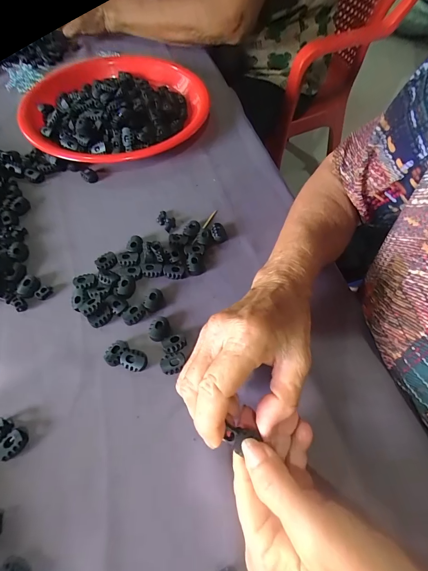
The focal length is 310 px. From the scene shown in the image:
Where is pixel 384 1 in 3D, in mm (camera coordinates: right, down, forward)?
(354, -588, 648)

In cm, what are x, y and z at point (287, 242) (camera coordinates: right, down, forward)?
(6.4, -3.8, 27.2)

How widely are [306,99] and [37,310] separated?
71.6 centimetres

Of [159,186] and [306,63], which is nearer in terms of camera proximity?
[159,186]

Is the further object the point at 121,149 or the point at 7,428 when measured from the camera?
the point at 121,149

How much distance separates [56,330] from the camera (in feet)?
0.950

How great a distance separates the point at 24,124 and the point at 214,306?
340mm

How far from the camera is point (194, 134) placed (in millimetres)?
405

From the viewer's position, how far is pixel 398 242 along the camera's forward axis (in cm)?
26.7

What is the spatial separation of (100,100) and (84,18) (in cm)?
25.2

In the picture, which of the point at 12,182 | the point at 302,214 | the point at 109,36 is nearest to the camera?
the point at 302,214

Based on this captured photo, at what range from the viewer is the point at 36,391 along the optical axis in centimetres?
26.1

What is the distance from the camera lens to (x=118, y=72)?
0.490 metres

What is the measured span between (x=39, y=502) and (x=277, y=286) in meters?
0.230

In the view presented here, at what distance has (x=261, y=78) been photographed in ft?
2.123

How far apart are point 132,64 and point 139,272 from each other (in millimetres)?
374

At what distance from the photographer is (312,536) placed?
0.156 metres

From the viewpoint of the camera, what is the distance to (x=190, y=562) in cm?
20.7

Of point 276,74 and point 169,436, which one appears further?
point 276,74

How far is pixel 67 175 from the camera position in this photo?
1.296 ft

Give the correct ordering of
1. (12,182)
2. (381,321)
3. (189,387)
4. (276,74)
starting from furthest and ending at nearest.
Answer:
1. (276,74)
2. (12,182)
3. (381,321)
4. (189,387)

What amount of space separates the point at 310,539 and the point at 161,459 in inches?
4.77

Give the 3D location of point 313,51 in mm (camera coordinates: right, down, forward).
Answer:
(185, -437, 583)
